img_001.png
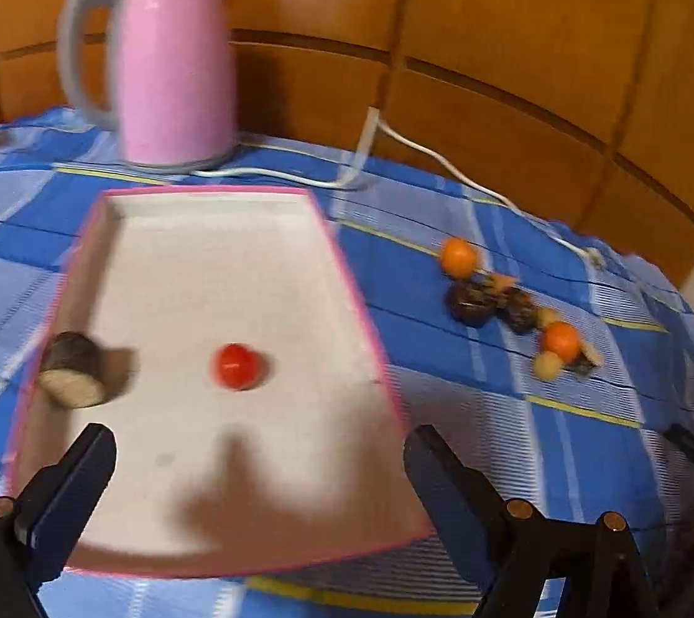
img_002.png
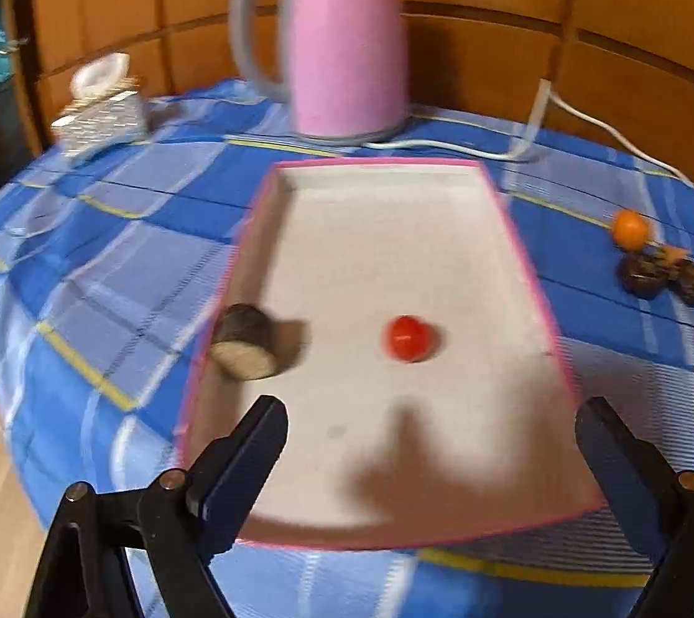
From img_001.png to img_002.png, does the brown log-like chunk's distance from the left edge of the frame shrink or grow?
grow

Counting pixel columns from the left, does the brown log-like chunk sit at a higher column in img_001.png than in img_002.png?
no

